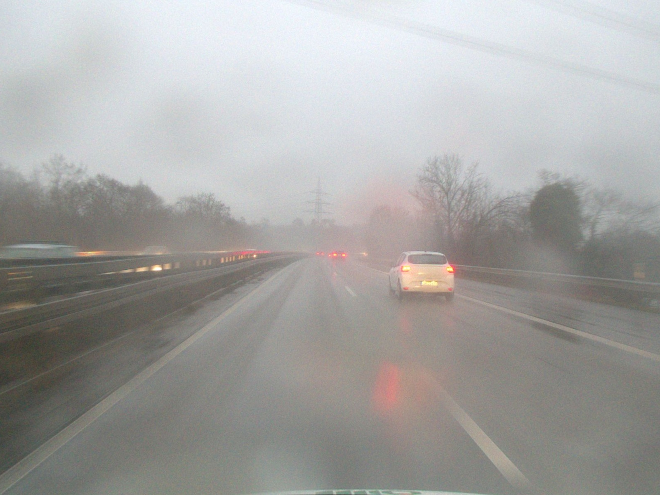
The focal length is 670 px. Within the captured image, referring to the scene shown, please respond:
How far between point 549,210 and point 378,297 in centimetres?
2011

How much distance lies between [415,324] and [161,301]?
24.9 feet

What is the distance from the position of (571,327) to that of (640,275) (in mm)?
7379

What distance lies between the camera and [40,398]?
683 cm

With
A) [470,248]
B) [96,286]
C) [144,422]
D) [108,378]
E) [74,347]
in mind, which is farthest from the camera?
[470,248]

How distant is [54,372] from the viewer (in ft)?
24.6

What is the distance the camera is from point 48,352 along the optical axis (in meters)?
8.08

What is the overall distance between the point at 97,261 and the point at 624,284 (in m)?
15.2

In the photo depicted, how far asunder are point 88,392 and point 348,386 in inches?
107

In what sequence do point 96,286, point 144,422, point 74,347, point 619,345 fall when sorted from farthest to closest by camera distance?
point 96,286 > point 619,345 > point 74,347 > point 144,422

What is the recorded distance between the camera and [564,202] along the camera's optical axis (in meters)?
35.9

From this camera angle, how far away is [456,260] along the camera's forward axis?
19.5 meters

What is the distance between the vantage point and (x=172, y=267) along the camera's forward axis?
703 inches

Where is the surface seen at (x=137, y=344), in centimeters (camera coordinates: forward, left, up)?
(1055, 304, -145)

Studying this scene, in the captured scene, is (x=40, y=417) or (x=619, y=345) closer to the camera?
(x=40, y=417)

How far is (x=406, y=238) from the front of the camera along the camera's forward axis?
1950cm

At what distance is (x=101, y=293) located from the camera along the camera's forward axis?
530 inches

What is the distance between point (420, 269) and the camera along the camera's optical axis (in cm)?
1946

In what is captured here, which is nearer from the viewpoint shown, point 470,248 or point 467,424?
point 467,424

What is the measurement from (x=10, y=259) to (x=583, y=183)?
32.9 metres

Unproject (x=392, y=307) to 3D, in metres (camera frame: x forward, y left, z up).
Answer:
(19.35, -1.82, -1.67)

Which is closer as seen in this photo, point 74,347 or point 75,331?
point 74,347

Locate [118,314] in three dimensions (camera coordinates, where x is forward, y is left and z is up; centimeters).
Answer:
(1228, 389, -118)
